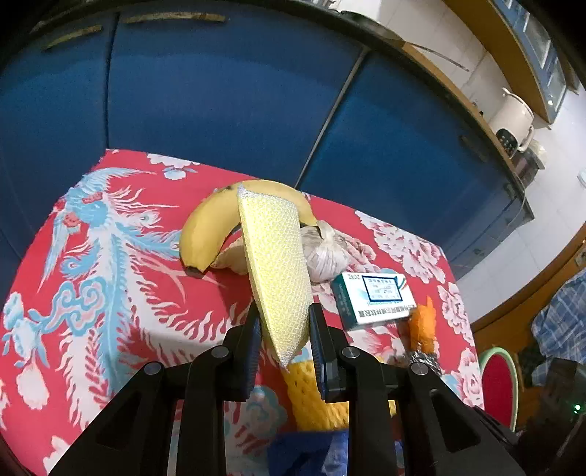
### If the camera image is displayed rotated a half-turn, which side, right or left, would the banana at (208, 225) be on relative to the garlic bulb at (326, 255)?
Right.

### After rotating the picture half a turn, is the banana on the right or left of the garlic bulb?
Right.

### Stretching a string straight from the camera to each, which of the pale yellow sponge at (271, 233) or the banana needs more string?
The banana.

